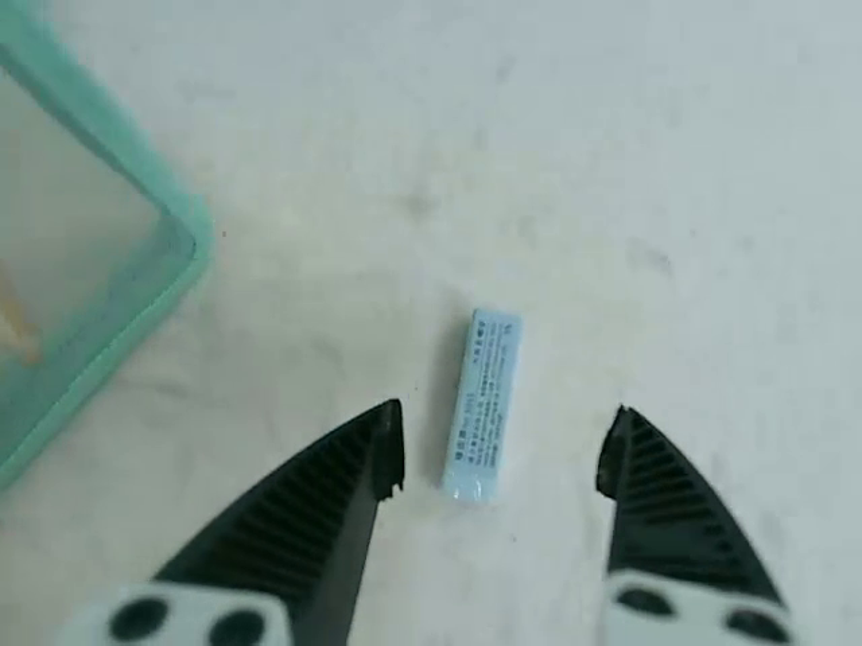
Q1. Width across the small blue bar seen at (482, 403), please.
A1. Best guess: 0.015 meters.

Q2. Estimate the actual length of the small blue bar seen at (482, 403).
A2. 0.057 meters.

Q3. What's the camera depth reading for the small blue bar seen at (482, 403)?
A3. Close to 0.180 meters.

